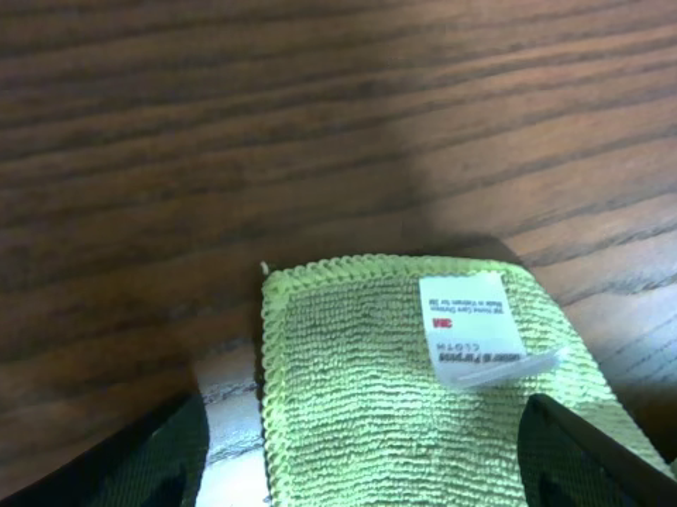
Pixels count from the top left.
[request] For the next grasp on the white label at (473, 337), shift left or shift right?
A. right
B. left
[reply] A.
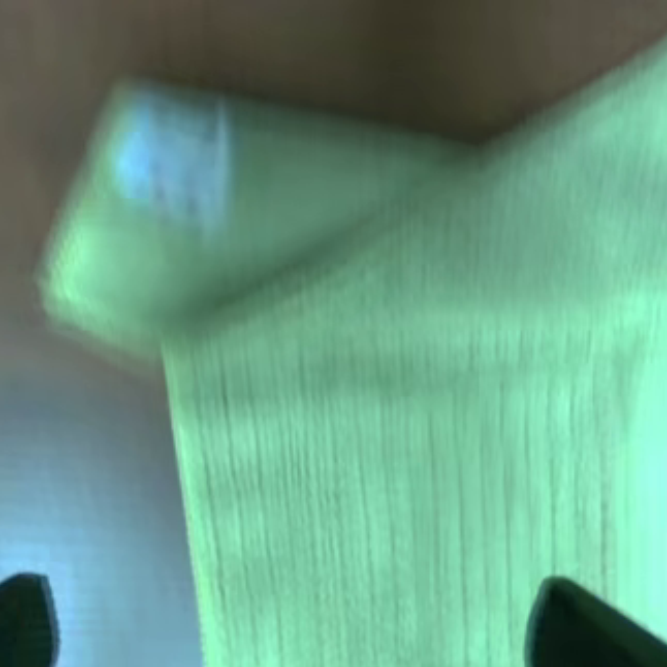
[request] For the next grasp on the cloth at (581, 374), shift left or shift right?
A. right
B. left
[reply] A.
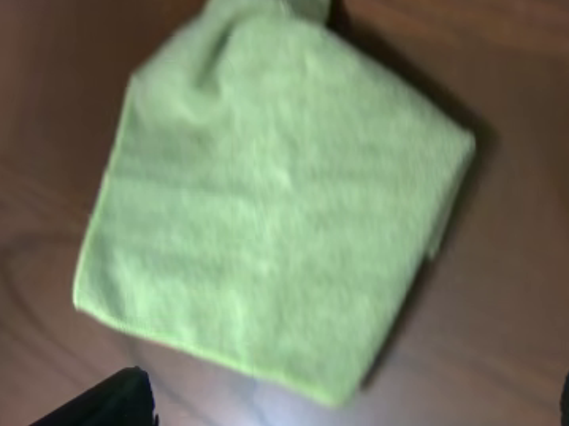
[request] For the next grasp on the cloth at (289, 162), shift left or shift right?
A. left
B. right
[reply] A.
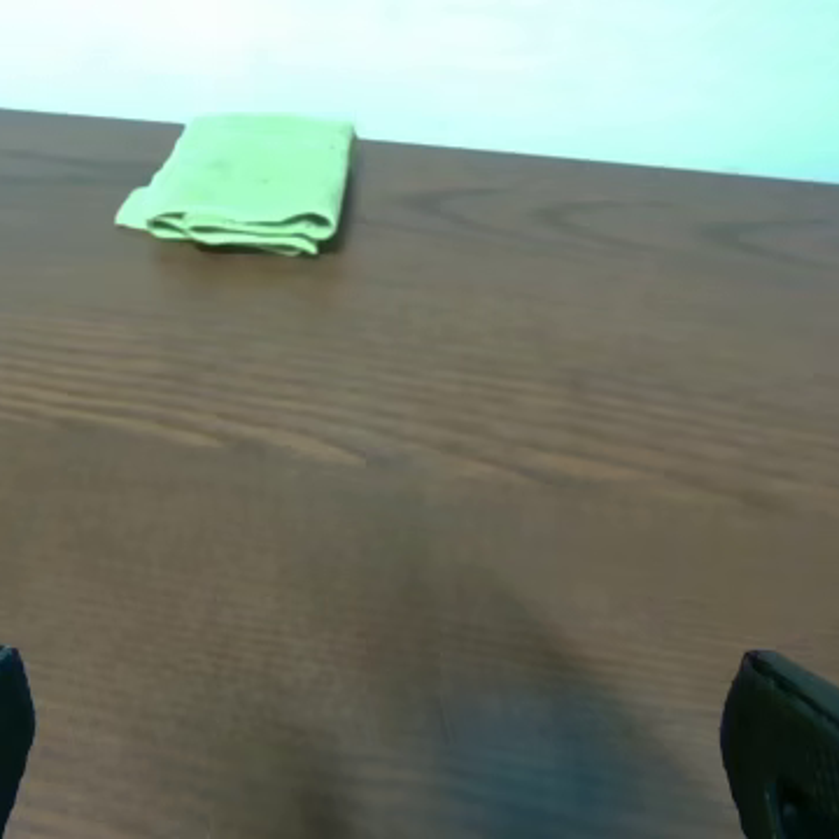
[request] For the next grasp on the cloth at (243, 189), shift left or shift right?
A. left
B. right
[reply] A.
